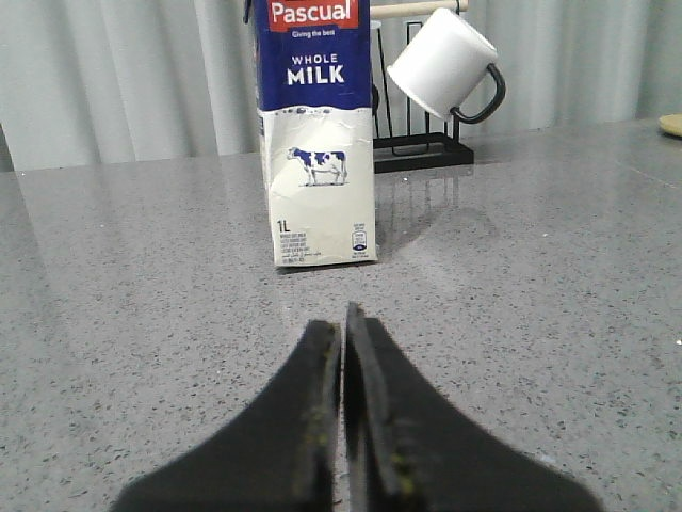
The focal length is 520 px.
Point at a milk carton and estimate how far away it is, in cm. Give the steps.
Location: (313, 72)
Endpoints: (260, 133), (371, 130)
Apparent span = √((371 - 260)² + (133 - 130)²) = 111 px
True span ≈ 7.1 cm
Distance = focal length · true span / apparent span = 520 · 7.1 / 111 = 33.3 cm
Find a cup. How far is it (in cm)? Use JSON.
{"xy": [449, 58], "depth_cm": 53.6}
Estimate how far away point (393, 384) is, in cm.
8.6
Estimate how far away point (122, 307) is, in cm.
34.0
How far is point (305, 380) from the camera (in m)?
0.088
